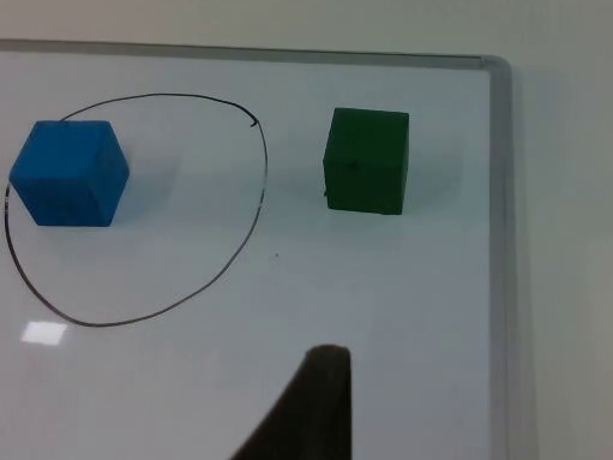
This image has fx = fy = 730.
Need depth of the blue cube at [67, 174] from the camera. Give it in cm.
Somewhere near 44.9 centimetres.

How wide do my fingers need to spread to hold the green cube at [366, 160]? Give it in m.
roughly 0.051 metres

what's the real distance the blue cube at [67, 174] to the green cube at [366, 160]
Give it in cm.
Approximately 18.2 centimetres.

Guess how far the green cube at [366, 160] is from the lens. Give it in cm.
That's 44.9 centimetres.

